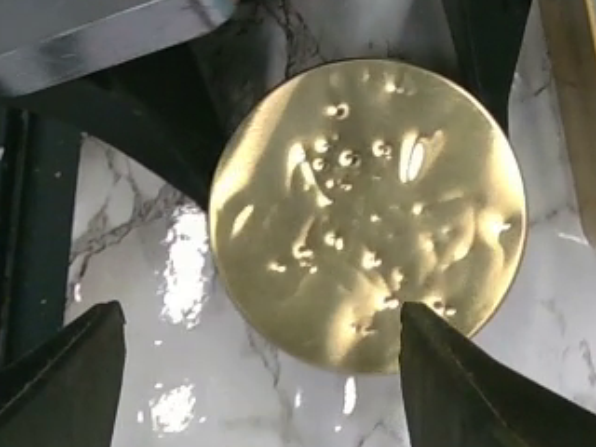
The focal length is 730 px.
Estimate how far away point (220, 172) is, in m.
0.192
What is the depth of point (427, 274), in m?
0.185
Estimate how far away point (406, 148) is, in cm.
18.4
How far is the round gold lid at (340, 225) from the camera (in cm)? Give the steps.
True size: about 8.0 cm
Opposite edges: (224, 283), (508, 144)
Size in pixels = sqrt((508 - 224)^2 + (283 - 144)^2) = 316 px
Depth = focal length * true size / size in pixels = 730 * 8.0 / 316 = 18.5 cm
